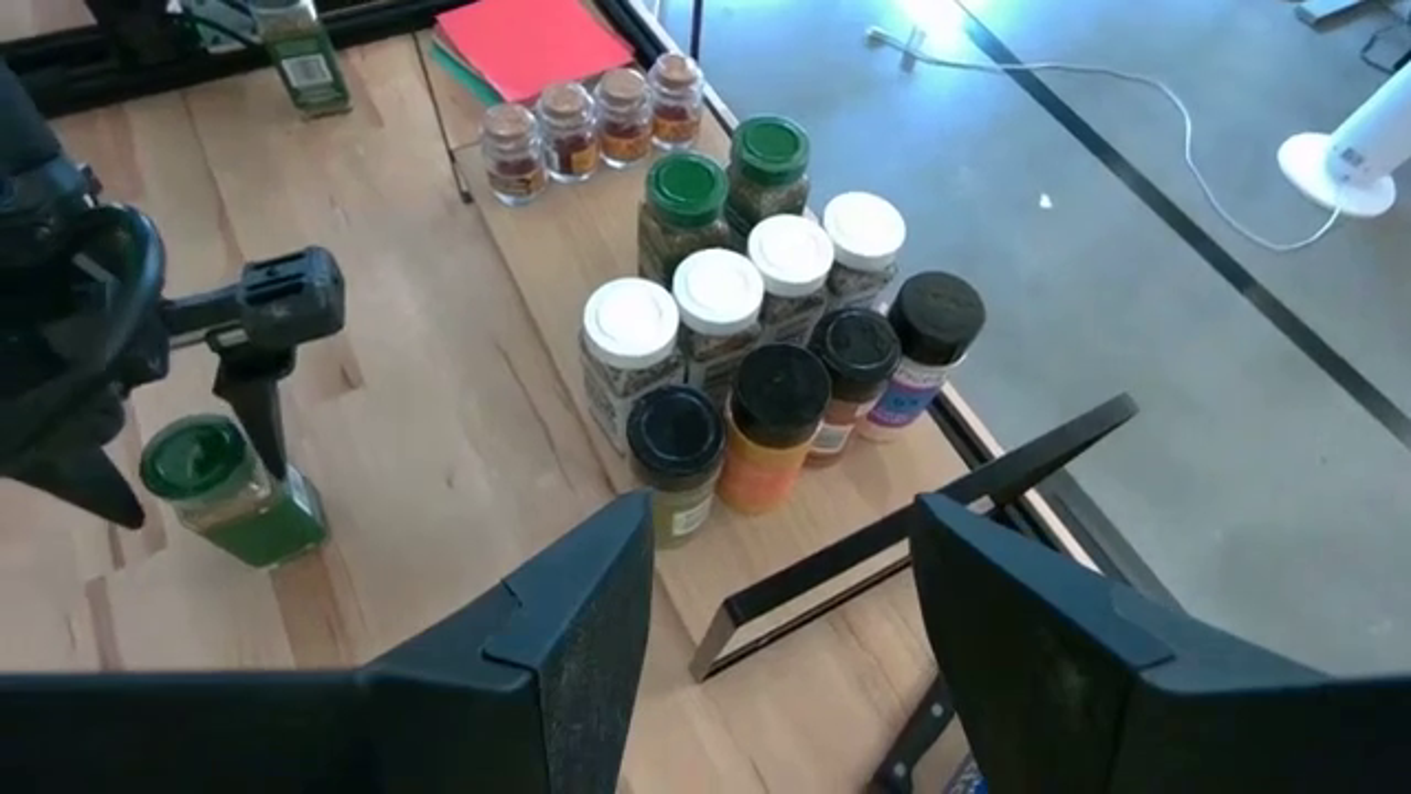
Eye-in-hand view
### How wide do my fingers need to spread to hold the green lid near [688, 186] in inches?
1.7in

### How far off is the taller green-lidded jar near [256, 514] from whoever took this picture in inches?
Maybe 13.9in.

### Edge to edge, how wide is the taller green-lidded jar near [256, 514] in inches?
Just about 1.8in.

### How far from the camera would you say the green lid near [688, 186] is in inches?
About 15.0in.

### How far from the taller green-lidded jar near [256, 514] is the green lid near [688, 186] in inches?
I'd say 10.9in.

